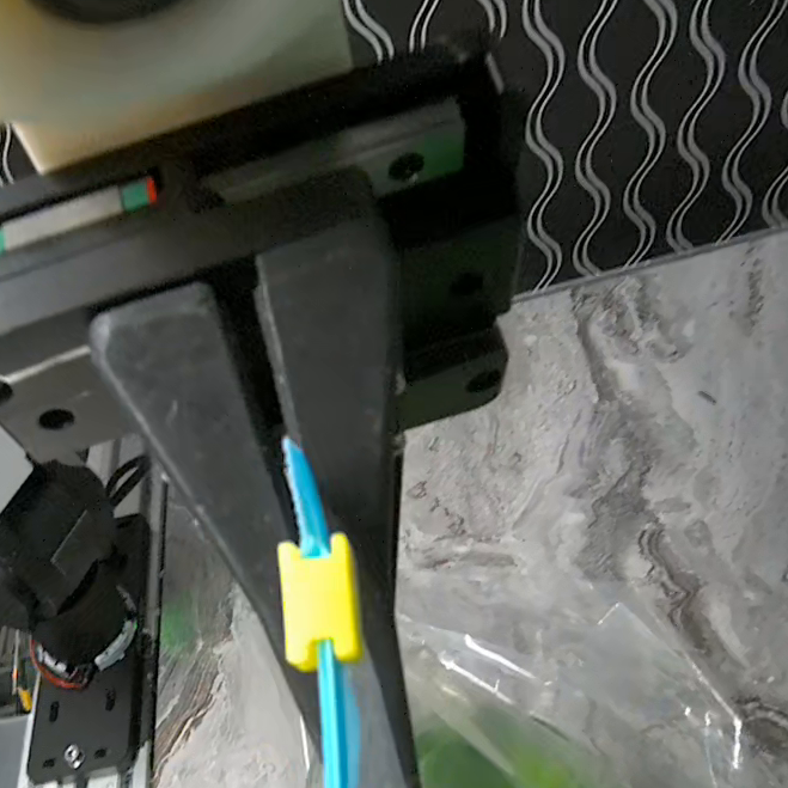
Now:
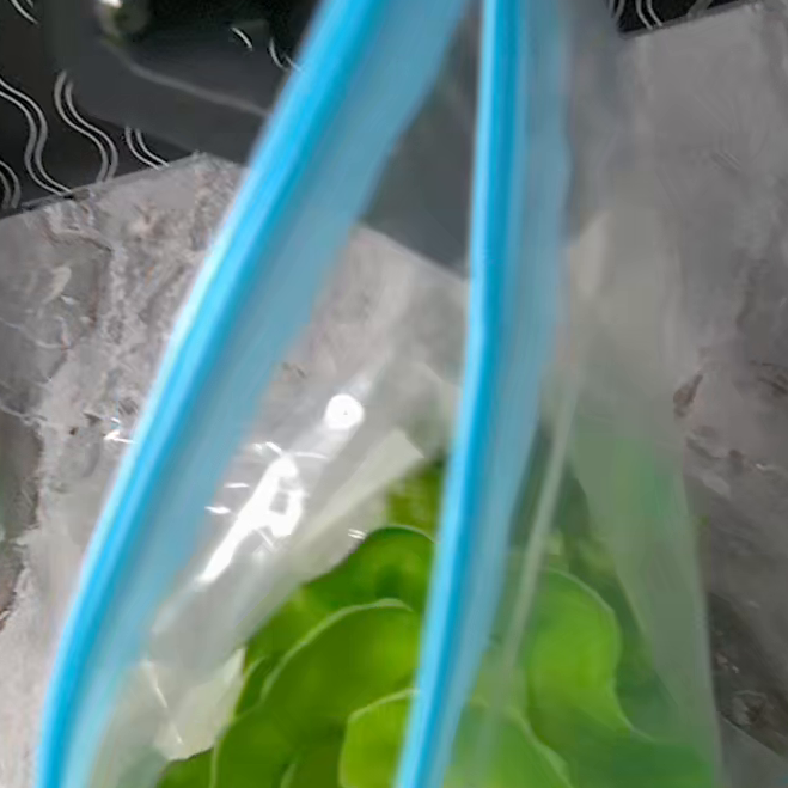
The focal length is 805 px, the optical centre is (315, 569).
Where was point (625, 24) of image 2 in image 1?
[753, 226]
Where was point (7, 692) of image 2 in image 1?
[203, 779]
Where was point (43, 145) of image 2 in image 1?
hidden
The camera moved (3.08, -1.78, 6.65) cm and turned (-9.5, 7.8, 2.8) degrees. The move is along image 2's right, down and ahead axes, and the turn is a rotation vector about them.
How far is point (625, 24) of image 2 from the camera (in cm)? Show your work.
Match in image 1: (753, 226)
Lens distortion: small, but non-square pixels can throw off triangulation
Depth: about 64.8 cm
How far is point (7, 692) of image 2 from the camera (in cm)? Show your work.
Match in image 1: (203, 779)
Lens distortion: small, but non-square pixels can throw off triangulation
Depth: about 41.8 cm
